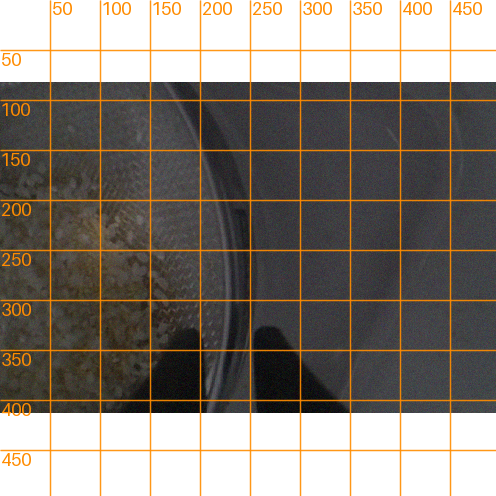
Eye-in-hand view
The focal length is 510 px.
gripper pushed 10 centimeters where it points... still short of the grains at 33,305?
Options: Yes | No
No
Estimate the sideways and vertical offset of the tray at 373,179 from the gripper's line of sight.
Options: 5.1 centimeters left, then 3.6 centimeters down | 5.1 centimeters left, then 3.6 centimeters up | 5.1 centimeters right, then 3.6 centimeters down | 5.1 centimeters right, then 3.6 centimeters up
5.1 centimeters right, then 3.6 centimeters up
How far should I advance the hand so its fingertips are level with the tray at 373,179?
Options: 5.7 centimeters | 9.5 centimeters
5.7 centimeters
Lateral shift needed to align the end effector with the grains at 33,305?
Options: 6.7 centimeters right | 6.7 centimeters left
6.7 centimeters left
